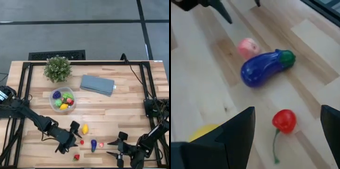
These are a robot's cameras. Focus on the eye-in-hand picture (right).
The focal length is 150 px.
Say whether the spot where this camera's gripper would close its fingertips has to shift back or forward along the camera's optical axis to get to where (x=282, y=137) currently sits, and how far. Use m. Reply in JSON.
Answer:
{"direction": "forward", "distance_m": 0.062}

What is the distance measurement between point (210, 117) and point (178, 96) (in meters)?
0.072

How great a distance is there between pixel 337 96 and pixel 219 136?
0.155 metres

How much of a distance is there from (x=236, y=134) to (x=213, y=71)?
0.196 meters

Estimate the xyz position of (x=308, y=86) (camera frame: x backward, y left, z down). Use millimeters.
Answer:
(-189, -68, 2)

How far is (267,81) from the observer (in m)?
0.212

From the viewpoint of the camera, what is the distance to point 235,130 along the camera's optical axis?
70 millimetres

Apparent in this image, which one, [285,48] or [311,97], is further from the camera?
[285,48]

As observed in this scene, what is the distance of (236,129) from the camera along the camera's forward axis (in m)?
0.071

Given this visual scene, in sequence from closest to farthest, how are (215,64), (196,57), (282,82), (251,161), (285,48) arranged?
(251,161) < (282,82) < (285,48) < (215,64) < (196,57)

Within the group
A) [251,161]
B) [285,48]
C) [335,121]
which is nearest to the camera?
[335,121]

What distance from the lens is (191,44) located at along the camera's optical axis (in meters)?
0.301

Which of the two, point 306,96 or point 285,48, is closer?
point 306,96

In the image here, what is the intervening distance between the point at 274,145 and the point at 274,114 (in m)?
0.037

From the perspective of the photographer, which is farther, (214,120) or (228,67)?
(228,67)

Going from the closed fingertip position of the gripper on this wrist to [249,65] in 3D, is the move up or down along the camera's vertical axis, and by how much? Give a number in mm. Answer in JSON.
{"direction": "up", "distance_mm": 43}

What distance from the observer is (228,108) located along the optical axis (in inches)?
8.25

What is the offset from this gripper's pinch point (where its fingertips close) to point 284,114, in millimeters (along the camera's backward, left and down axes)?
(-53, -9, 12)

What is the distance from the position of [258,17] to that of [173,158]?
0.284m

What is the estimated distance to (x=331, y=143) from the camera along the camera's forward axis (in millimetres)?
85

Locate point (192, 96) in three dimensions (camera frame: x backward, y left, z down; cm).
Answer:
(-23.9, 9.3, 1.8)

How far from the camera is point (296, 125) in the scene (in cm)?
17.0

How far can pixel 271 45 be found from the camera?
24.1 centimetres

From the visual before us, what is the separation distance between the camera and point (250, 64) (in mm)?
193

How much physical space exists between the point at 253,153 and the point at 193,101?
0.120m

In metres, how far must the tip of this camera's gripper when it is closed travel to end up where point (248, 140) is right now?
0.035

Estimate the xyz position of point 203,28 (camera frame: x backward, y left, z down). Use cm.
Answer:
(-31.7, 10.3, -11.1)
